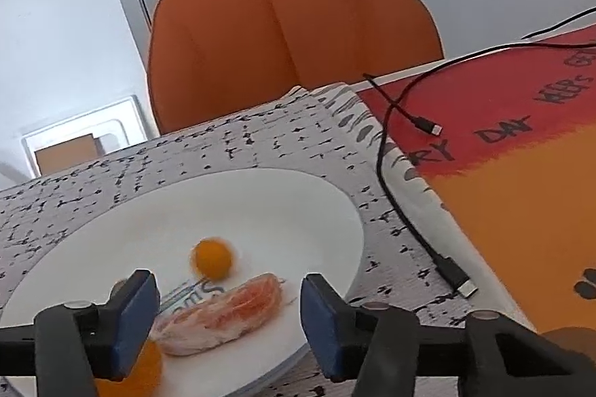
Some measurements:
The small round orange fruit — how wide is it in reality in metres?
approx. 0.026 m

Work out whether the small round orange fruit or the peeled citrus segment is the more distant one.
the small round orange fruit

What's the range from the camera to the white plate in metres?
approx. 0.307 m

